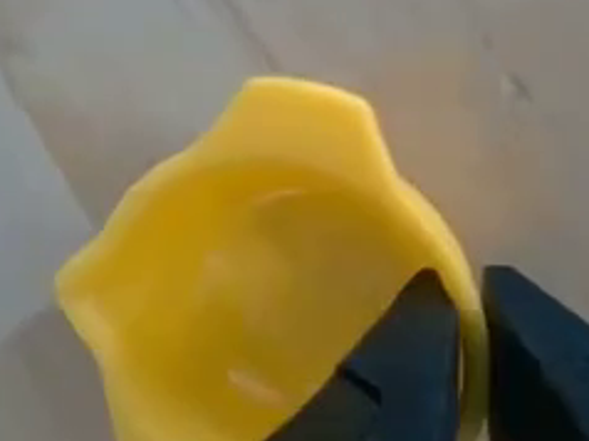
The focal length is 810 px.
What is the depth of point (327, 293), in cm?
11.8
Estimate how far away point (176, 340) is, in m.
0.120
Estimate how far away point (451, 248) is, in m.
0.104
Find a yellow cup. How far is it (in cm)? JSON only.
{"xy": [258, 251], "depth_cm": 12.0}
